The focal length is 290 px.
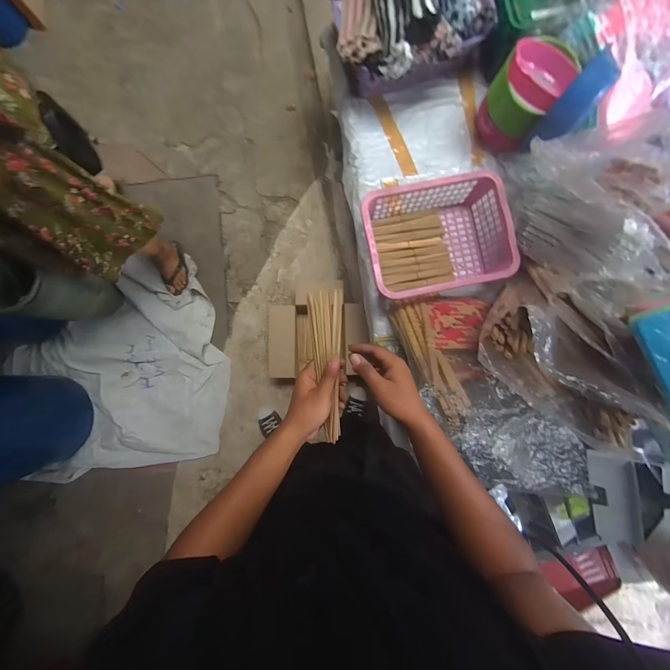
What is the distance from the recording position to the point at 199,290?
4.256 ft

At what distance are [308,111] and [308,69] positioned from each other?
0.696 feet

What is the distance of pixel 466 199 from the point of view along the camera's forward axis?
90.9 centimetres

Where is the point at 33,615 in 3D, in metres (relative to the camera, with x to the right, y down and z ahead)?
(-1.169, 1.088, 1.130)

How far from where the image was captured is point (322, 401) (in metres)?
0.424

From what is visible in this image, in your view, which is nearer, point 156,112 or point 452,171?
point 452,171

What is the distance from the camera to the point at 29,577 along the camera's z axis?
1.120 m

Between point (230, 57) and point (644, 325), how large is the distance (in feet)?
6.192

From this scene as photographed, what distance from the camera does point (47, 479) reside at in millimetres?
1162

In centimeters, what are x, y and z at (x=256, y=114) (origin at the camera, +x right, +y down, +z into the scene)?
(-37.2, -104.1, 137.7)

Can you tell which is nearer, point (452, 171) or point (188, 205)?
point (452, 171)

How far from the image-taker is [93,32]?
1.347m

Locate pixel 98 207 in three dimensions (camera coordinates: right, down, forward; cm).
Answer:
(-63.0, -34.0, 77.7)

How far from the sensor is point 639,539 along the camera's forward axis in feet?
1.722

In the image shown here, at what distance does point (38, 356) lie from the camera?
1271 millimetres

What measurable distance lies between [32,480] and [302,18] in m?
2.353

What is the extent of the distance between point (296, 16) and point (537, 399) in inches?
77.12

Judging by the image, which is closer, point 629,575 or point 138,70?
point 629,575

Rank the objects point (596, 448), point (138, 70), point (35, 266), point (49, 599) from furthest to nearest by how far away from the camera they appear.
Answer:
point (138, 70)
point (49, 599)
point (35, 266)
point (596, 448)

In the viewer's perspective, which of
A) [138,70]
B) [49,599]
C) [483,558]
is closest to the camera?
[483,558]

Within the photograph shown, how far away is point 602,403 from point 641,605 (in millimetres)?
1454

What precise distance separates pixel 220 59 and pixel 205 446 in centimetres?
178.1

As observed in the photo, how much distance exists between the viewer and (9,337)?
116.7 cm
